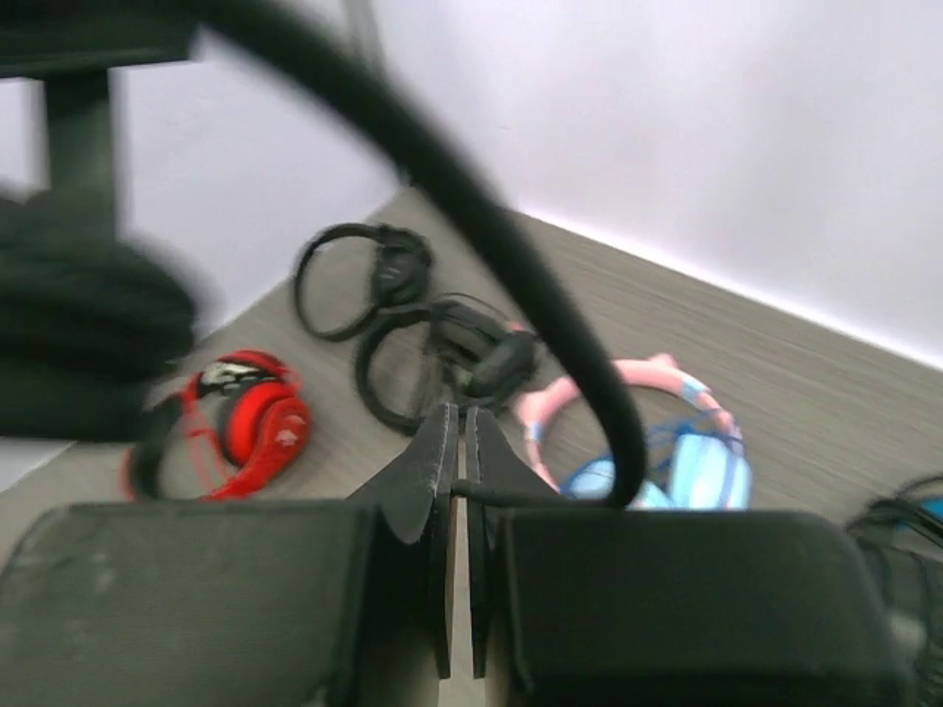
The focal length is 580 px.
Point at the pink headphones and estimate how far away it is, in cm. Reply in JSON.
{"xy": [535, 408], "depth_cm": 54.7}
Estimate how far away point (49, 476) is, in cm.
62.2
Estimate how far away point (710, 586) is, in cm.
3.2
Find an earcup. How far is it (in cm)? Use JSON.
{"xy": [246, 404], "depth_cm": 53.1}
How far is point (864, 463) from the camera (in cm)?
49.1
